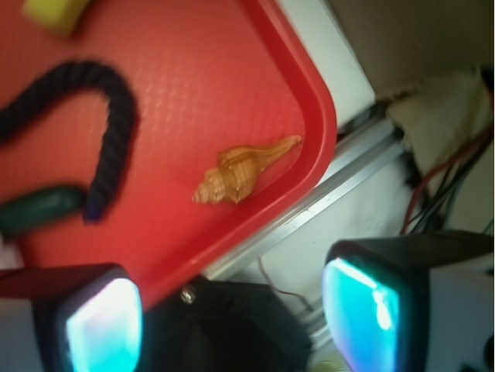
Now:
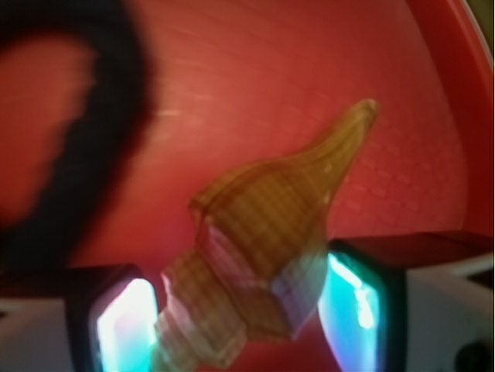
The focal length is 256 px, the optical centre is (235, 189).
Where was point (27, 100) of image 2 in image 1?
[64, 118]
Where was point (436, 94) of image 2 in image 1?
[272, 70]
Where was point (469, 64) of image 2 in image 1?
[281, 50]
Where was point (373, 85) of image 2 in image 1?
[230, 75]
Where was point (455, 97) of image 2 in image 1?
[282, 69]
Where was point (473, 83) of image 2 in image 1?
[287, 60]
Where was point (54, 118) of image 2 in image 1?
[78, 124]
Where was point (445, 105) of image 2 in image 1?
[279, 75]
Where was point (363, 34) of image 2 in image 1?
[219, 49]
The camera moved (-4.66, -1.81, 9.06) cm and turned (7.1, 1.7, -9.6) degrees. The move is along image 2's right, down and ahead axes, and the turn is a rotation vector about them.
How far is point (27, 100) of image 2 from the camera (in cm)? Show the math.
In image 1: (64, 118)
Lens distortion: too large to triangulate
Depth by eye ≈ 6.8 cm
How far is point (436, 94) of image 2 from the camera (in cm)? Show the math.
In image 1: (272, 70)
Lens distortion: too large to triangulate
Depth by eye ≈ 9.3 cm
